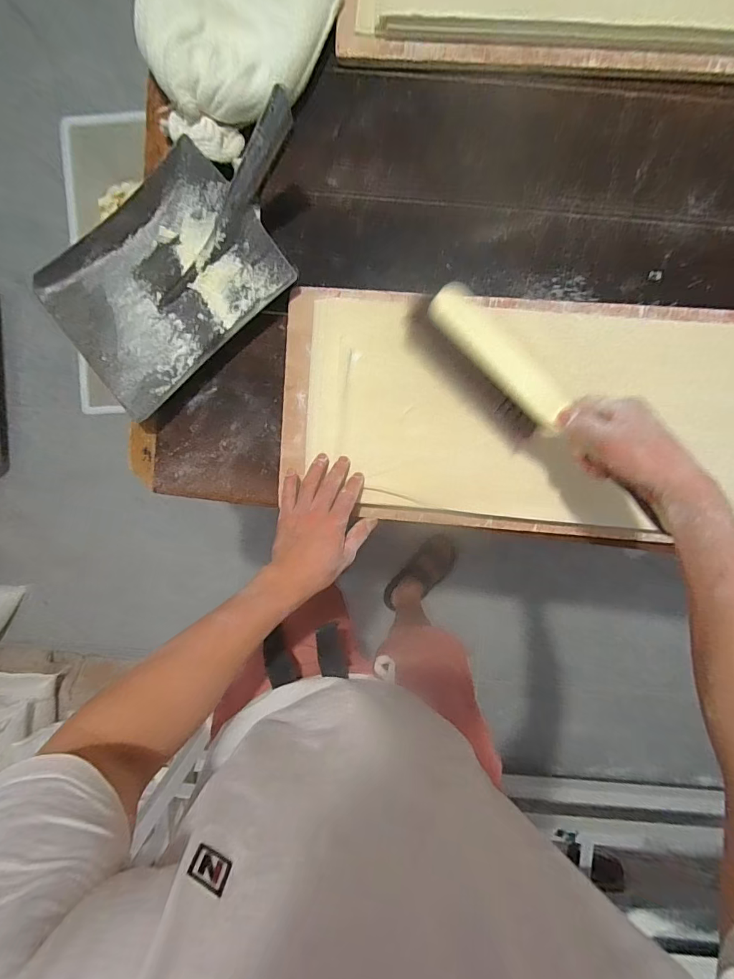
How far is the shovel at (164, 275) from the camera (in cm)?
53.4
